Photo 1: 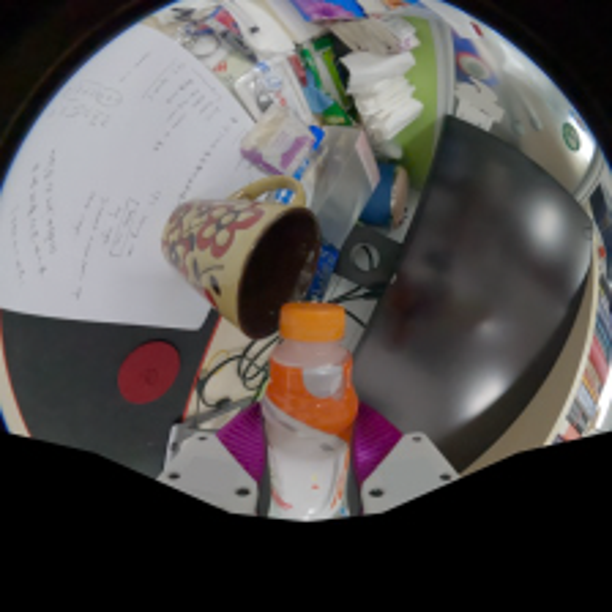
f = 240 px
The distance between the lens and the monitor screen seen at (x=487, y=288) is 31 cm.
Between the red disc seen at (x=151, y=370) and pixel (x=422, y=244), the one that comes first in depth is the red disc seen at (x=151, y=370).
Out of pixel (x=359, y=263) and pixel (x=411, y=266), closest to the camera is pixel (x=411, y=266).
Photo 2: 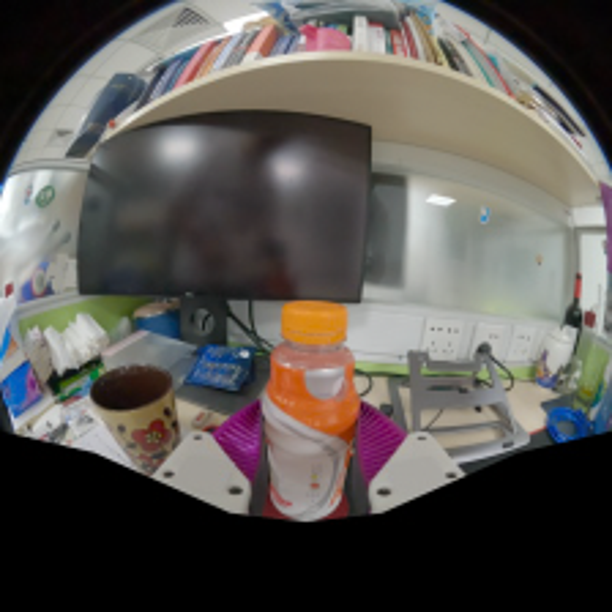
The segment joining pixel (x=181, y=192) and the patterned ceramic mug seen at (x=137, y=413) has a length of 41 cm.
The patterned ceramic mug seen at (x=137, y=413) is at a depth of 16 cm.
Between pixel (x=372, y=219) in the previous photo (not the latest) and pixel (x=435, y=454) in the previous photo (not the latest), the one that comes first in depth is pixel (x=435, y=454) in the previous photo (not the latest).
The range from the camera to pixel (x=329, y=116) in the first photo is 29 cm.
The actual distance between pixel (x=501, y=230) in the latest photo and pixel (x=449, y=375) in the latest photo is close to 40 cm.
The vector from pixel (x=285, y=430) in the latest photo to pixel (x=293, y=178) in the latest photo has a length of 44 cm.
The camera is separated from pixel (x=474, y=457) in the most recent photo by 24 cm.
